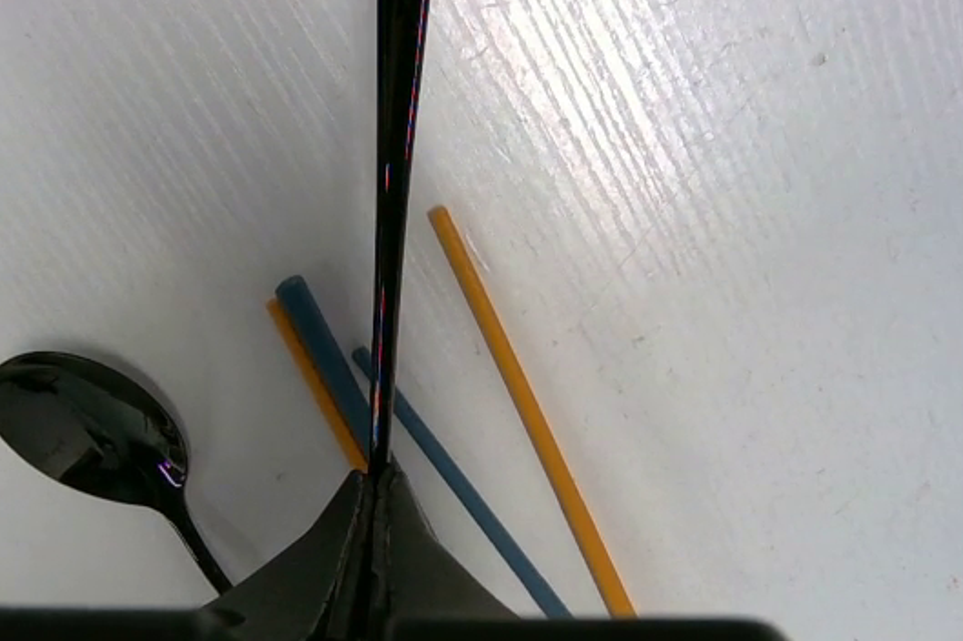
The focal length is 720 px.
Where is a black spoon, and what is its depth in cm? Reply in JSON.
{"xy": [90, 432], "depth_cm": 17.0}
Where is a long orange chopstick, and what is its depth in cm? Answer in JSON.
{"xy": [525, 416], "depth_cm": 18.2}
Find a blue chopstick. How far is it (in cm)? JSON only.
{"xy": [454, 479], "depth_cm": 19.0}
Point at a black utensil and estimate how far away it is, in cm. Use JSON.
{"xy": [401, 141], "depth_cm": 15.6}
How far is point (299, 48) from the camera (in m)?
0.151
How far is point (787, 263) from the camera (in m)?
0.166
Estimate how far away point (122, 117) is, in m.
0.156
